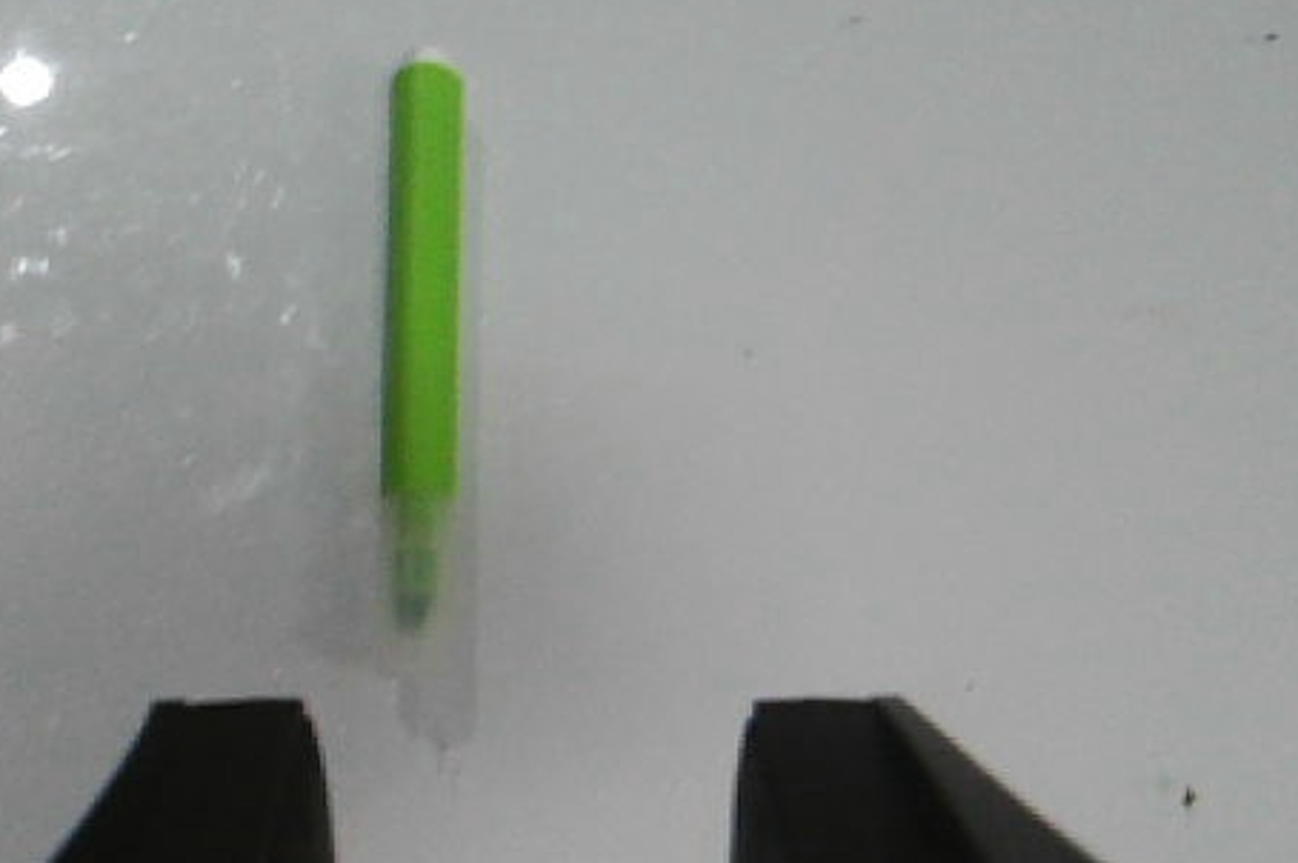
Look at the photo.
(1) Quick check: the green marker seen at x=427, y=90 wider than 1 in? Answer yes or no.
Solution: no
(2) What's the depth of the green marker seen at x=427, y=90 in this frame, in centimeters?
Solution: 30.0 cm
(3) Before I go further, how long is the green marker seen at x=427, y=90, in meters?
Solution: 0.122 m
